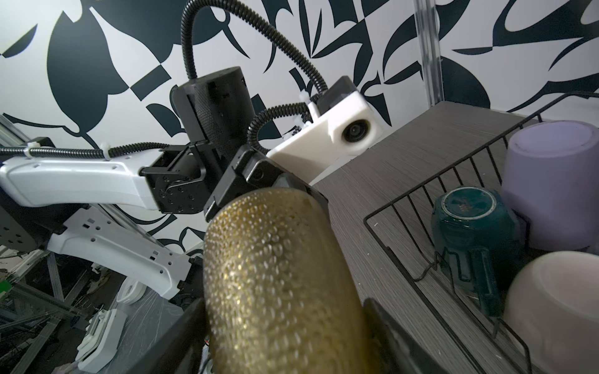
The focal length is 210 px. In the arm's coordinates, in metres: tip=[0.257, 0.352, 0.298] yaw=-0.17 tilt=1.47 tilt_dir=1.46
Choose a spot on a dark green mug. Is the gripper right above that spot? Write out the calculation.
Dark green mug: pixel (477, 229)
Spot straight below the gripper: (283, 308)
Offset right in the image ~ 0.149 m
Offset up in the image ~ 0.106 m
Image right, in the arm's axes = (cos(yaw), sin(yaw)) = (cos(-0.17), sin(-0.17)) = (0.986, -0.169)
Image up, in the arm's axes = (-sin(yaw), cos(yaw)) = (0.169, 0.986)
Move = offset right * image right + offset up * image up = 0.149 * (0.986, -0.169) + 0.106 * (0.169, 0.986) = (0.165, 0.079) m
New position = tip + move = (0.257, 0.352) + (0.165, 0.079) = (0.422, 0.431) m
Length of the move = sqrt(0.165**2 + 0.079**2) = 0.183 m
Lined up (within 0.02 m)? 0.183 >= 0.02, so no
